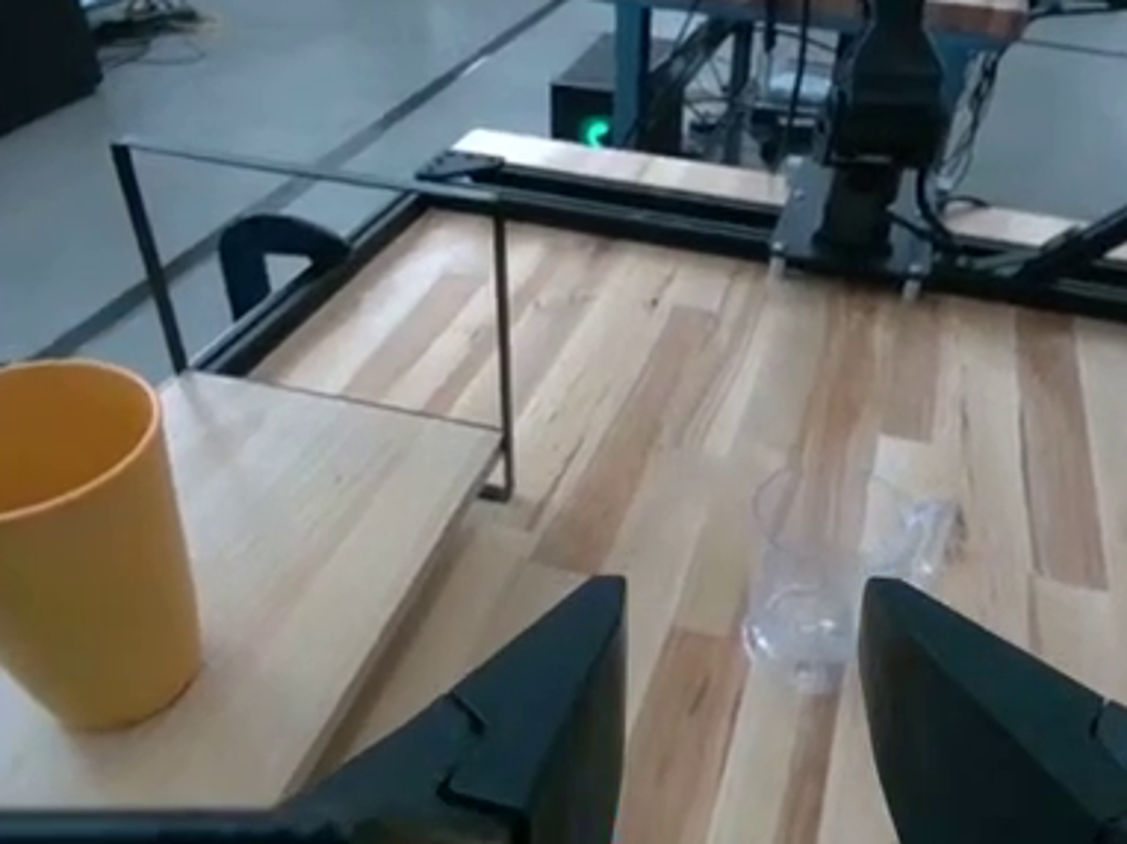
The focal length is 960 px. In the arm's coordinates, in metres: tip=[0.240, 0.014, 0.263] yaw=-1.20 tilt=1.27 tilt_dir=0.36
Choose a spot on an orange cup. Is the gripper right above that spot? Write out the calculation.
Orange cup: pixel (42, 535)
Going straight down, the gripper lands: below the picture
Gap right in the picture ≈ -0.197 m
Gap up in the picture ≈ 0.138 m
Picture right, in the arm's axes = (cos(yaw), sin(yaw)) = (cos(-1.20), sin(-1.20)) = (0.362, -0.932)
Picture up, in the arm's axes = (-sin(yaw), cos(yaw)) = (0.932, 0.362)
Move = gap right × picture right + gap up × picture up = -0.197 × (0.362, -0.932) + 0.138 × (0.932, 0.362) = (0.057, 0.234) m
New position = tip + move = (0.240, 0.014) + (0.057, 0.234) = (0.297, 0.248) m
Distance to move = √(0.057² + 0.234²) = 0.241 m
Lined up (within 0.02 m)? 0.241 ≥ 0.02, so no
